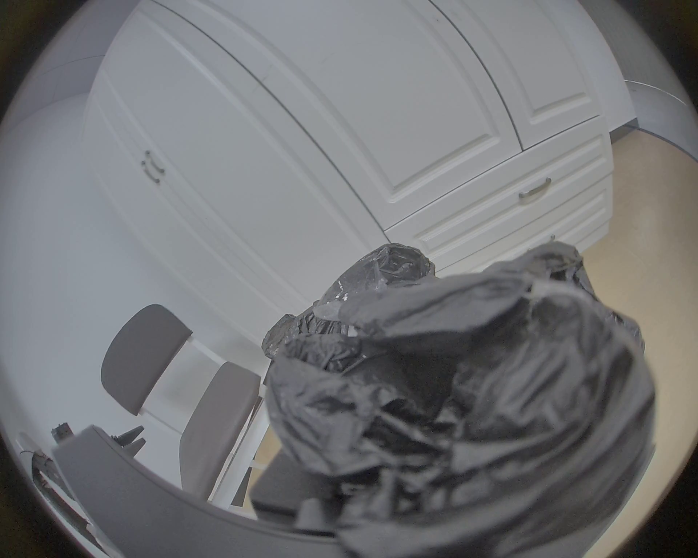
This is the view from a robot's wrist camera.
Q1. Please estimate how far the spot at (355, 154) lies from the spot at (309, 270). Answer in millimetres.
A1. 329 mm.

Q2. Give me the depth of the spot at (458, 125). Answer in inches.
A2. 11.2 in.

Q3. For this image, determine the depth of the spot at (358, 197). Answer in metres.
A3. 0.407 m.

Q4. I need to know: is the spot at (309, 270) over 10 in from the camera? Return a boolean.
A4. True

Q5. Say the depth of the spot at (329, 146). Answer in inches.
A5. 13.4 in.

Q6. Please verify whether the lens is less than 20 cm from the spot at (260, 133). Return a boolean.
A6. False

